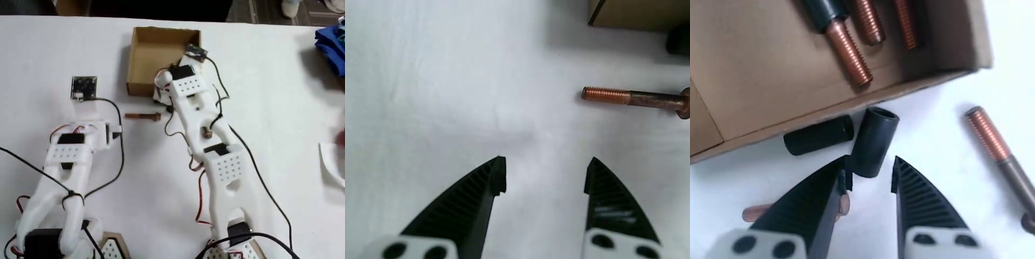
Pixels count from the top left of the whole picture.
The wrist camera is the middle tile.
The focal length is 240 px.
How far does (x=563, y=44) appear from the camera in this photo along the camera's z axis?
17.5 centimetres

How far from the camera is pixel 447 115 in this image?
6.65 inches

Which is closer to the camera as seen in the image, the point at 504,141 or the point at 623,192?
the point at 623,192

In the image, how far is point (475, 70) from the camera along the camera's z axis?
17.3 centimetres

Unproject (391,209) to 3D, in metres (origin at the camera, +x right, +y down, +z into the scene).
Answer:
(-0.083, 0.052, 0.161)

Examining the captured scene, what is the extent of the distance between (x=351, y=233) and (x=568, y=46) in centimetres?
19.4

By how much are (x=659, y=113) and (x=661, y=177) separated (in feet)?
0.14

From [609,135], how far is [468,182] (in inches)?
4.14

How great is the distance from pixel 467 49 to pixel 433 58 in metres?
0.03

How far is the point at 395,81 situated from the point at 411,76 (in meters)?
0.01

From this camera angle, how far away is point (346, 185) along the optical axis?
16.3 centimetres

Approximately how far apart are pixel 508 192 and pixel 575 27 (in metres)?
0.13

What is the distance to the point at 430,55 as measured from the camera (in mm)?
175

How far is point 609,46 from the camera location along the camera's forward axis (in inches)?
6.89

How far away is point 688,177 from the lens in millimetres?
163

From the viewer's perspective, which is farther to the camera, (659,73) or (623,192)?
(659,73)

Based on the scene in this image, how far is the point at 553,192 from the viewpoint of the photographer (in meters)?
0.16

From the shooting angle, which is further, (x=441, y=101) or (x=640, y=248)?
(x=441, y=101)

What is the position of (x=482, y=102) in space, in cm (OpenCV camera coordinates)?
(-2.5, -1.9, 17.0)

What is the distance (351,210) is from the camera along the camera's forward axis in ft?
0.53

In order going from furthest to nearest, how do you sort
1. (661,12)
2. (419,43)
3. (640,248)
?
1. (419,43)
2. (661,12)
3. (640,248)

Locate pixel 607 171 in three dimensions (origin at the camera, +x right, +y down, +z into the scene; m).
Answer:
(0.043, 0.020, 0.117)

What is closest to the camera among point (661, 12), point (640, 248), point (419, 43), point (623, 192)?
point (640, 248)
